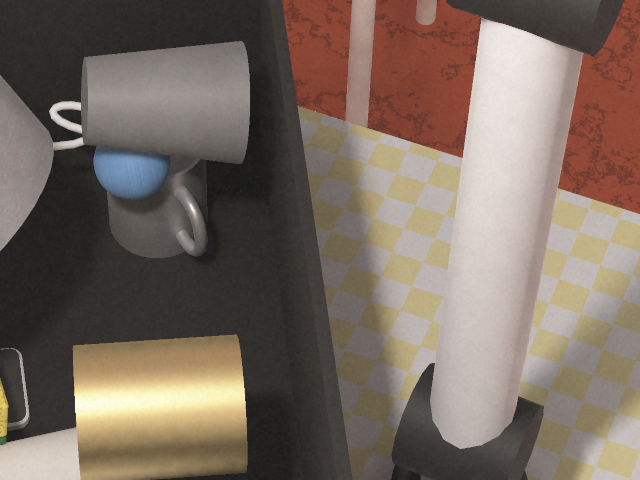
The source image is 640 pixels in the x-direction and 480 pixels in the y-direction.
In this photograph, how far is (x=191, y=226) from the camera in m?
1.62

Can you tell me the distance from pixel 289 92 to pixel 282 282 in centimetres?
18.6

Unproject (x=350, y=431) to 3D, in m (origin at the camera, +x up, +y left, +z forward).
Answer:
(-0.142, -0.023, 1.539)

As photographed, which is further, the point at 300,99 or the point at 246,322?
the point at 300,99

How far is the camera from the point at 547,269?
164.1cm

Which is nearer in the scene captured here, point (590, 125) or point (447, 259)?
point (447, 259)

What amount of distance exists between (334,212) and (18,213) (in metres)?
0.39

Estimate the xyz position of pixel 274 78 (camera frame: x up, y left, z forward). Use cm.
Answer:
(11.8, 3.3, 151.4)

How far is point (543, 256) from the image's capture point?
1258mm

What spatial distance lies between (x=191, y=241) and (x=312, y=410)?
0.26 m

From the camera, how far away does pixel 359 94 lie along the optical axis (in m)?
2.52

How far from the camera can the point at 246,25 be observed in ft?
5.30

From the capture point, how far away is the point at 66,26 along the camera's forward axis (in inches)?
62.73

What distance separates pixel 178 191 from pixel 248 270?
0.10 metres

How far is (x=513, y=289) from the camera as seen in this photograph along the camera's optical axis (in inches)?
49.50

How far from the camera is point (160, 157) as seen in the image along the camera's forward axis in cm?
151.9

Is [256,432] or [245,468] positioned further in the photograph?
[256,432]

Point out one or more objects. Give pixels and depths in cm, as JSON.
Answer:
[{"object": "ball", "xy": [130, 172], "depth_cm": 150.9}, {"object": "cup", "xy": [169, 101], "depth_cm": 145.4}]
